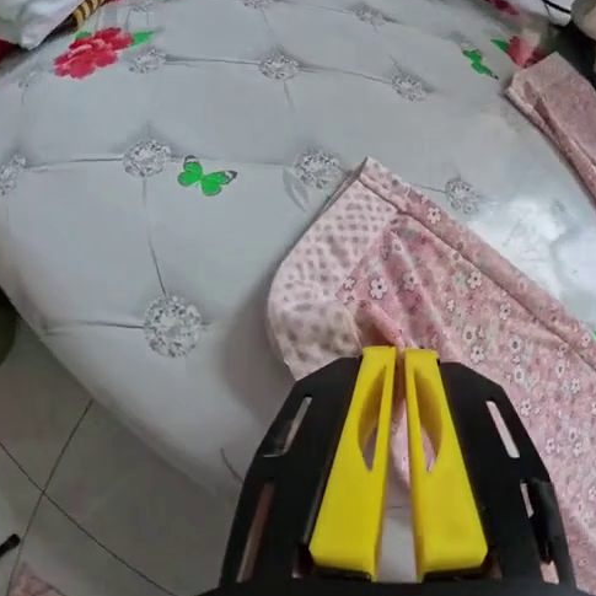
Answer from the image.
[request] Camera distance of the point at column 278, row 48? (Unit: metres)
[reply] 0.287 m
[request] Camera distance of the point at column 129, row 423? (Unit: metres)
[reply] 0.190 m
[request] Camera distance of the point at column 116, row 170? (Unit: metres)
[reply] 0.231 m
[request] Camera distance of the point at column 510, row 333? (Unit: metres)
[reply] 0.226 m
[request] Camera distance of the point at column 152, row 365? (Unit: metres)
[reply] 0.198 m
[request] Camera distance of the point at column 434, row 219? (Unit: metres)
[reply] 0.243 m
